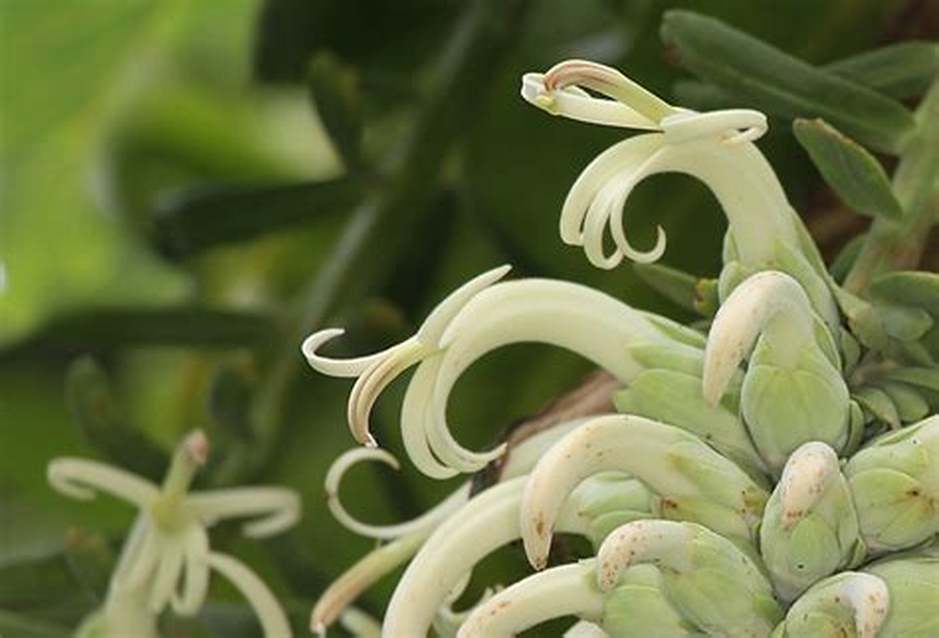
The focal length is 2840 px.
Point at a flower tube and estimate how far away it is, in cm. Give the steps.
Location: (478, 337)
Opposite edges: (351, 401), (684, 329)
Size in pixels = √((684 − 351)² + (401 − 329)²) = 341 px
Physical size ≈ 2.3 cm
Depth = focal length × physical size / size in pixels = 2840 × 2.3 / 341 = 19.2 cm
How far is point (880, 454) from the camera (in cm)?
18.3
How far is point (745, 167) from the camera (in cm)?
19.3
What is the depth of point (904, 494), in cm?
18.1
